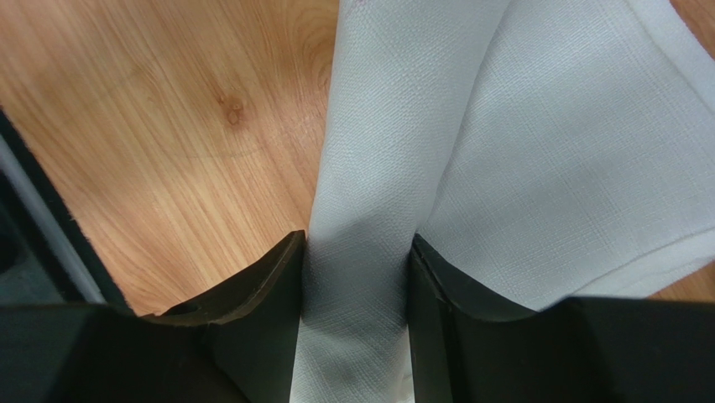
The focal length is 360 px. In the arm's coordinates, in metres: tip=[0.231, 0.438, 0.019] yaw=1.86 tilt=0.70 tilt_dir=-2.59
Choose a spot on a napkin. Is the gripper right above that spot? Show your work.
Napkin: at (369, 126)
Spot straight below the gripper: (351, 241)
Error right in the picture ≈ 0.011 m
Error up in the picture ≈ 0.047 m
Picture right, in the arm's axes = (cos(yaw), sin(yaw)) = (cos(1.86), sin(1.86)) = (-0.285, 0.958)
Picture up, in the arm's axes = (-sin(yaw), cos(yaw)) = (-0.958, -0.285)
Move = error right × picture right + error up × picture up = 0.011 × (-0.285, 0.958) + 0.047 × (-0.958, -0.285) = (-0.048, -0.003) m
Goal = tip + move = (0.231, 0.438) + (-0.048, -0.003) = (0.183, 0.435) m
Length of the move = √((-0.048)² + (-0.003)²) = 0.048 m
Lined up (within 0.02 m)? 0.048 ≥ 0.02, so no
